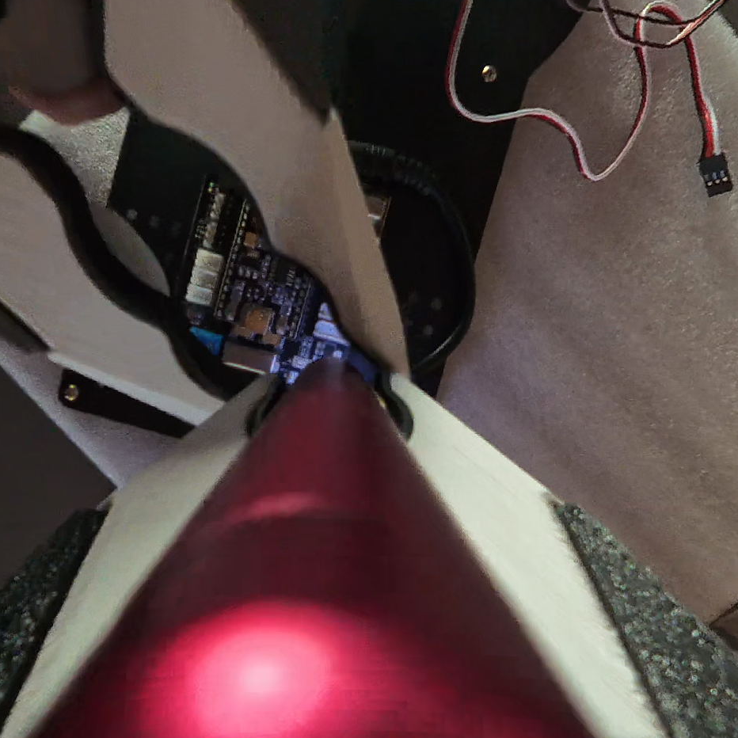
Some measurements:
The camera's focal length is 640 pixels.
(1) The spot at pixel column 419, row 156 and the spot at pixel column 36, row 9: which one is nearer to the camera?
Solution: spot at pixel column 36, row 9
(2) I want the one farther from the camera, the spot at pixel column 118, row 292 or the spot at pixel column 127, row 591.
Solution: spot at pixel column 118, row 292
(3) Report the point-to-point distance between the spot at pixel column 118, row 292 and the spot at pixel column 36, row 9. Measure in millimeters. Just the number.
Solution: 53
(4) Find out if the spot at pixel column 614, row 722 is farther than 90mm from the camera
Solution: No
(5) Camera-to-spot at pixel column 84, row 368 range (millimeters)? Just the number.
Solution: 137
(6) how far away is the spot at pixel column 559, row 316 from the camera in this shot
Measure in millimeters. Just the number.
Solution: 248
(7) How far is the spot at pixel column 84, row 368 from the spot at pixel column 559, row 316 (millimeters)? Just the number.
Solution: 174
